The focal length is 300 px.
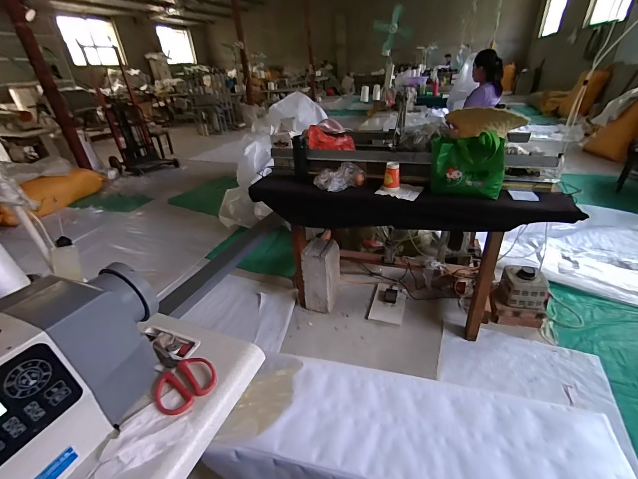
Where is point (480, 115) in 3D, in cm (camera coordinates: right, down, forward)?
(63.6, -48.6, 117.9)

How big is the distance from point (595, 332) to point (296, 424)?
65.74 inches

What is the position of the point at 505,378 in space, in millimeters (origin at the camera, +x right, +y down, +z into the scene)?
(817, 610, 1317)

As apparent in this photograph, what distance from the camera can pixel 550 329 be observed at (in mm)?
1546

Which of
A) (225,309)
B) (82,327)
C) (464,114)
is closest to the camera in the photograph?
(82,327)

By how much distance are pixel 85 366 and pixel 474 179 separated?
123.2cm

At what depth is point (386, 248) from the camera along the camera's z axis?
1790 mm

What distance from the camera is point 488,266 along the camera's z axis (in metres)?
1.298

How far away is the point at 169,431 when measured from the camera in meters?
0.478

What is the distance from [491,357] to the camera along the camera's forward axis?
1408 mm

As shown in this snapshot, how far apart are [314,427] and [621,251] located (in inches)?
100.02

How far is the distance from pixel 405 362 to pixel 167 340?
3.975 ft

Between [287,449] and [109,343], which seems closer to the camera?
[109,343]

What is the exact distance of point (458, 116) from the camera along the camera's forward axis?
125.0 cm

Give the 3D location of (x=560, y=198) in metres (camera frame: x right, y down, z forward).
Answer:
(0.889, -0.151, 1.107)

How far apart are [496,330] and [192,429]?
1.556m

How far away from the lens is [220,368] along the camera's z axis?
0.570m

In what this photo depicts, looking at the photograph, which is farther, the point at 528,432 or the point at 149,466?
the point at 528,432

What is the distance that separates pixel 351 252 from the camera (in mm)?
2132

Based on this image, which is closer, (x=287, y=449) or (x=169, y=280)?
(x=287, y=449)

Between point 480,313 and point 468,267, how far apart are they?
14.25 inches

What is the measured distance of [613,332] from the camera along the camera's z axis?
4.952 feet

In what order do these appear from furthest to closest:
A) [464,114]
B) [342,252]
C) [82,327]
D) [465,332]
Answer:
[342,252] → [465,332] → [464,114] → [82,327]
